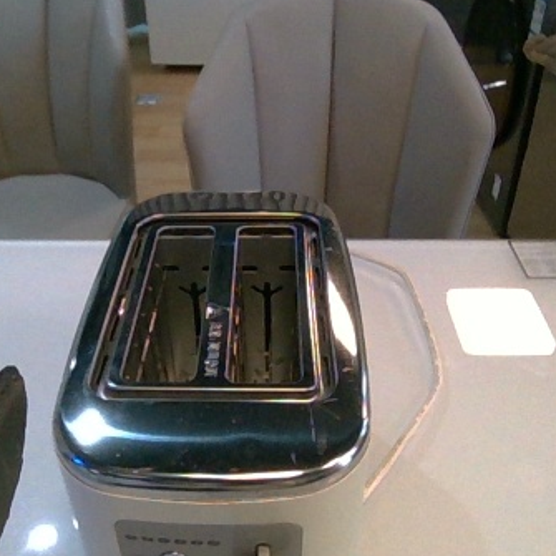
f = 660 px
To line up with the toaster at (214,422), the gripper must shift left.
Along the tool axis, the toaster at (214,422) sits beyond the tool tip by 5 in.
